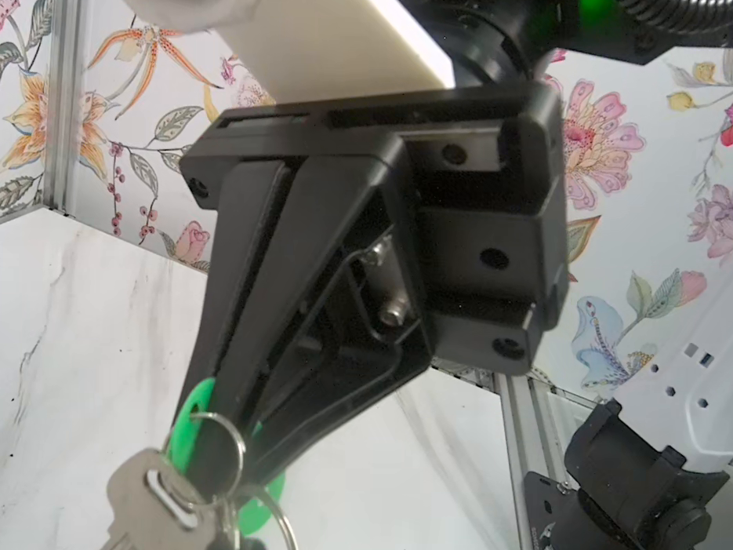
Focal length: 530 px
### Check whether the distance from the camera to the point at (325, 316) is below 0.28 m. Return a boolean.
True

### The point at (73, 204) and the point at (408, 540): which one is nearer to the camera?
Looks like the point at (408, 540).

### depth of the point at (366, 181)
Roughly 0.121 m.

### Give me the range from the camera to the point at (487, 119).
Estimated at 0.129 m.

